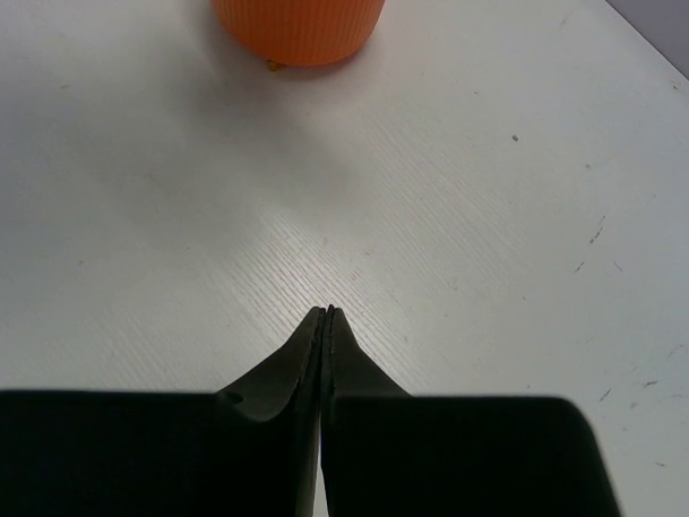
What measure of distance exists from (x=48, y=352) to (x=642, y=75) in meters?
0.583

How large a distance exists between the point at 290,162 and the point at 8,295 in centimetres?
21.8

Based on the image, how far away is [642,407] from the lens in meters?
0.344

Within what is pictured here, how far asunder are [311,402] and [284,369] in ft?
0.063

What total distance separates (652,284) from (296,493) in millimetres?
418

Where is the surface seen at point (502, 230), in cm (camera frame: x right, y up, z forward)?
(13.3, 2.4, 37.1)

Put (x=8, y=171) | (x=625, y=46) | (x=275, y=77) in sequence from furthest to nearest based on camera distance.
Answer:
(x=625, y=46)
(x=275, y=77)
(x=8, y=171)

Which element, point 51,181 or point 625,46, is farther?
point 625,46

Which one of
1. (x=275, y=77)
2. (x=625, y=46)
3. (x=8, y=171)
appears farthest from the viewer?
(x=625, y=46)

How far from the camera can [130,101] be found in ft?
1.149

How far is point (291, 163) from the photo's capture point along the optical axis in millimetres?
357

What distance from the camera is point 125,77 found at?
356 mm

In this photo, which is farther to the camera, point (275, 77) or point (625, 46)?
point (625, 46)

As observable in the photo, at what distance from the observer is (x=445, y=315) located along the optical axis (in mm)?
340

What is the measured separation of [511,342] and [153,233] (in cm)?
28.3

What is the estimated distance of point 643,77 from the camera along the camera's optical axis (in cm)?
45.3

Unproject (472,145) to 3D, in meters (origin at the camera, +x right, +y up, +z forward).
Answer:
(0.113, 0.100, 0.392)

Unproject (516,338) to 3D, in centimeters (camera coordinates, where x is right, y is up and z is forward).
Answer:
(13.5, -6.3, 34.4)

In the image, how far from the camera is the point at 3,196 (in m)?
0.312

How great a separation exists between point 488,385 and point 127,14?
0.420 m

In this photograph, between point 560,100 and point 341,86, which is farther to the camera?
point 560,100

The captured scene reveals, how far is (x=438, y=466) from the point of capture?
3.0 cm

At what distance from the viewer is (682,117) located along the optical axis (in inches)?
17.55
